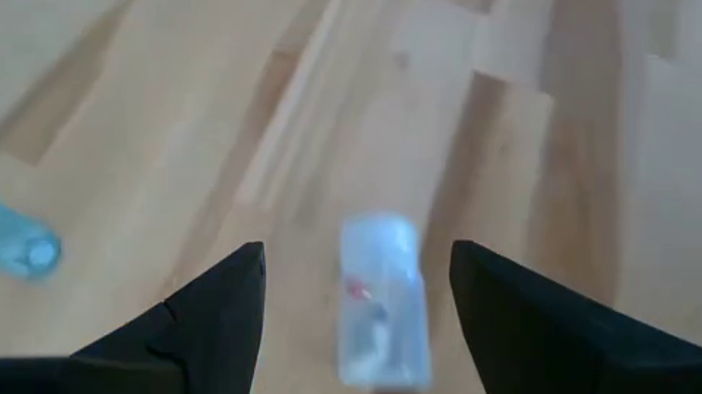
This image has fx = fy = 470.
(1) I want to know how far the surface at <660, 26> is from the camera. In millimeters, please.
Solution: It's about 272 millimeters away.
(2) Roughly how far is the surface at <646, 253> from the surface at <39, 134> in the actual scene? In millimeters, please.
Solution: Just about 293 millimeters.
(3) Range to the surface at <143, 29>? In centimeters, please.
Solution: Around 24.2 centimeters.
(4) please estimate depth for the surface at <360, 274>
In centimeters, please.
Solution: Roughly 19.1 centimeters from the viewpoint.
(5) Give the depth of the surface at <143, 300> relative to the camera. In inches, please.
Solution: Maybe 7.7 inches.
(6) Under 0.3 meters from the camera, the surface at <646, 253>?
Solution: Yes.
